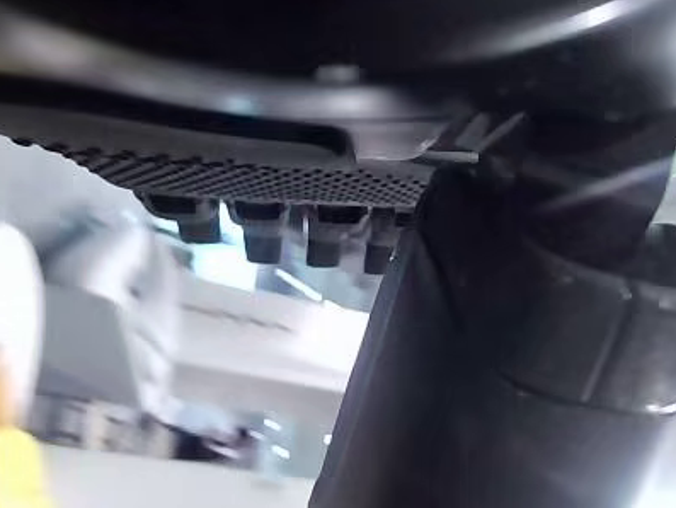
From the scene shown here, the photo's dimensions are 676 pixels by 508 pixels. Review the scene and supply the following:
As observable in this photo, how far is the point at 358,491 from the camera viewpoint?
2.31 inches

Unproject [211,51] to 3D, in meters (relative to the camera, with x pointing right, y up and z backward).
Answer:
(-0.011, 0.017, -0.046)

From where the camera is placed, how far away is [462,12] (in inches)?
1.71

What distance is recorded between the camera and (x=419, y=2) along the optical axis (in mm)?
44

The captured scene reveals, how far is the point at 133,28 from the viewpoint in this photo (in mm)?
45

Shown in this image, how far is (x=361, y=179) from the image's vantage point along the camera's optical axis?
2.64 inches

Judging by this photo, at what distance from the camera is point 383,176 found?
6.5 centimetres

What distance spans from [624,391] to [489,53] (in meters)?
0.033

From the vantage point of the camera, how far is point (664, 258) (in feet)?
0.162

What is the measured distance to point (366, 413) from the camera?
6.0 cm

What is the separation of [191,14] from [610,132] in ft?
0.129

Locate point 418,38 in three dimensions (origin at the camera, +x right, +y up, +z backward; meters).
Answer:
(0.006, 0.017, -0.045)

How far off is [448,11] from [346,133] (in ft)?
0.046

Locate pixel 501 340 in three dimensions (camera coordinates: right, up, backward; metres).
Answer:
(0.016, -0.009, -0.049)

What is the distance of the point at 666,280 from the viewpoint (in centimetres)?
4.7
